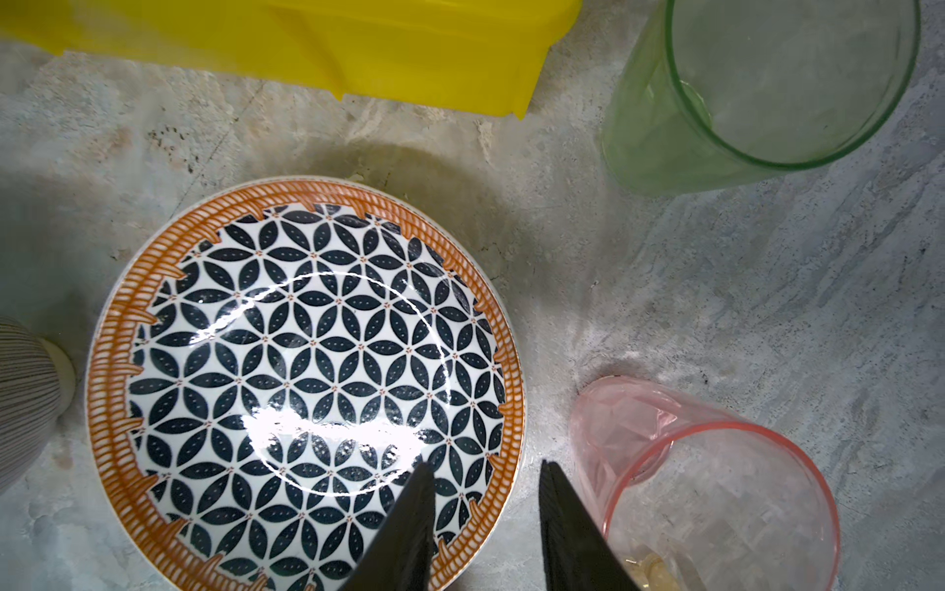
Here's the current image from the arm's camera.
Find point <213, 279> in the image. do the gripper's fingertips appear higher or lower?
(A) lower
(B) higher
(A) lower
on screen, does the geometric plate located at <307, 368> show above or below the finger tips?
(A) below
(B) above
(B) above
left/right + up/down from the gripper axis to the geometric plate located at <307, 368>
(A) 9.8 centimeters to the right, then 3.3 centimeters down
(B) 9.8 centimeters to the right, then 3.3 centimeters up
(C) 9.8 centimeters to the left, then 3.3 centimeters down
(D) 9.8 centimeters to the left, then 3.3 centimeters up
(C) 9.8 centimeters to the left, then 3.3 centimeters down
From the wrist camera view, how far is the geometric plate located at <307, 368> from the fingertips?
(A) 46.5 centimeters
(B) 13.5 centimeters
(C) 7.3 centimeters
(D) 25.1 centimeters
(B) 13.5 centimeters
